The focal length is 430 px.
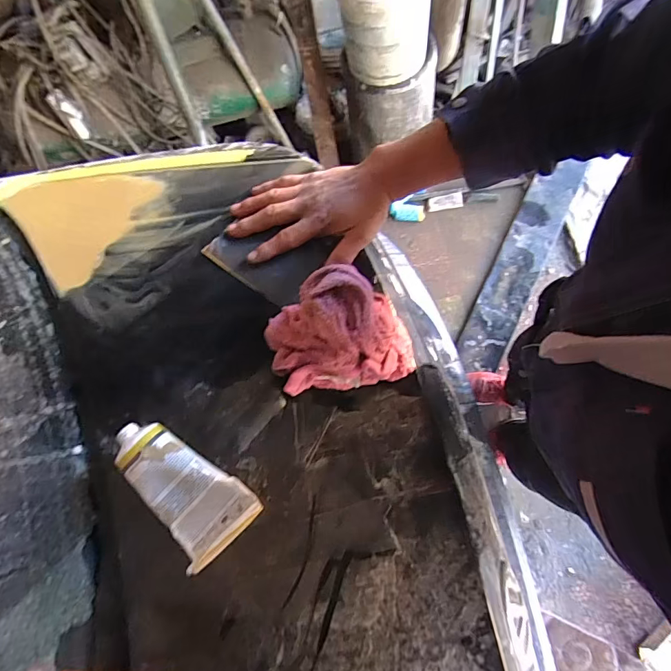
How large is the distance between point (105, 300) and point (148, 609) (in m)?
0.33

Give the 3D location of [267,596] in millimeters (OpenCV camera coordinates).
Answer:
(-65, 249, 414)

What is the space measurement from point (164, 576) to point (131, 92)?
158.4 cm

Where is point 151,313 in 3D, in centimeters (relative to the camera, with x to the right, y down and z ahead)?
(-21.5, -2.6, 50.7)

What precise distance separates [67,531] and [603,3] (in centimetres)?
230.1

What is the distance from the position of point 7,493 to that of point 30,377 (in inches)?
4.73

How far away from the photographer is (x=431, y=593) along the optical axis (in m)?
0.42

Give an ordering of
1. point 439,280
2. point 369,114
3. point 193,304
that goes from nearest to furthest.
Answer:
1. point 193,304
2. point 369,114
3. point 439,280

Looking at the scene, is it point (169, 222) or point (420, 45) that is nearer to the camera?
point (169, 222)

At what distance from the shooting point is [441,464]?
0.46 m

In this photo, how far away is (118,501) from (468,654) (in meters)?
0.37

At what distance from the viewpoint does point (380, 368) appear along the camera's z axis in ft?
1.45

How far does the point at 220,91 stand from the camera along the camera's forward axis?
1.49 metres

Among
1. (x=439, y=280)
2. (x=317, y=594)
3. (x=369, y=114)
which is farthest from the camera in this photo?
(x=439, y=280)

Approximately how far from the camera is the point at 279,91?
1.52 m

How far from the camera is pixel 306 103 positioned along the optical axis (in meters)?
1.69

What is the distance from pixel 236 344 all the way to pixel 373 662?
337mm

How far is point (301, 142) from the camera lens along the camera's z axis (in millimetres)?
1713

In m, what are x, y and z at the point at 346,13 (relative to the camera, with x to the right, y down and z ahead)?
(0.026, -0.777, 1.049)

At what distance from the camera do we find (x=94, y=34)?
1.38 meters

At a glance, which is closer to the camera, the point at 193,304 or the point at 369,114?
the point at 193,304

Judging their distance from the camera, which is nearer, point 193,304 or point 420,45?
point 193,304

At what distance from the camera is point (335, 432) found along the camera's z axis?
45.9 cm
